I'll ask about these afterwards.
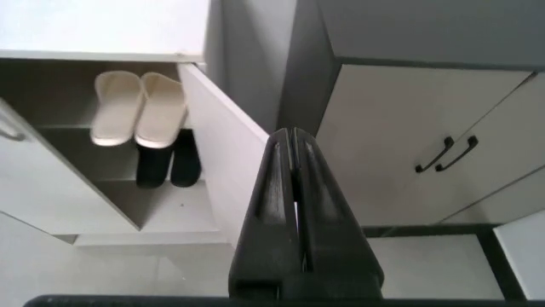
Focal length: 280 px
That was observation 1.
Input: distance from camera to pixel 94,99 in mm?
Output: 577 millimeters
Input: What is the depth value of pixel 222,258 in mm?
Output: 1067 millimeters
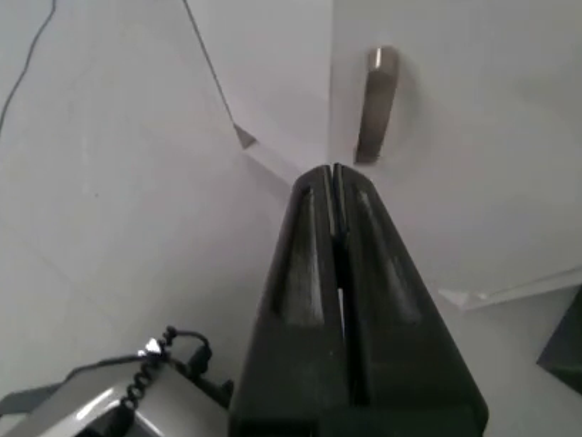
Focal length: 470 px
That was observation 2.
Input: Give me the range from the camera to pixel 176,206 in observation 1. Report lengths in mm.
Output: 956 millimeters
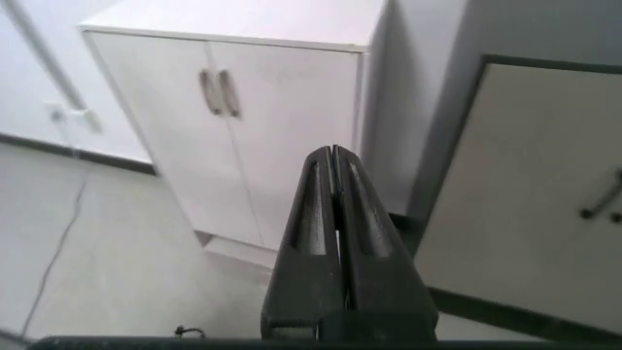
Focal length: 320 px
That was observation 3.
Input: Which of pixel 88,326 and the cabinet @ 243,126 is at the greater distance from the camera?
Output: Pixel 88,326
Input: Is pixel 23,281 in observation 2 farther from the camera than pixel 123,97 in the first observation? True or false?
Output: True
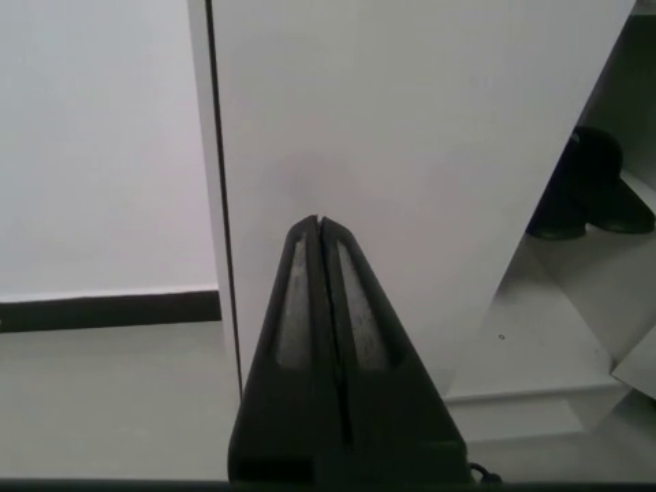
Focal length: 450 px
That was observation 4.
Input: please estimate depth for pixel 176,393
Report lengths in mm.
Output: 727 millimeters
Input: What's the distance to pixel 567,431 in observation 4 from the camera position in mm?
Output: 743 millimeters
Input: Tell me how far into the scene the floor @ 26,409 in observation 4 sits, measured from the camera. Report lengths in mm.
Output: 676 millimeters
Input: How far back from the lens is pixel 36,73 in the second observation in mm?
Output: 1278 millimeters
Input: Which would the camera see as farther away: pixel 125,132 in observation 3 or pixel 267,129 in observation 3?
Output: Pixel 125,132 in observation 3
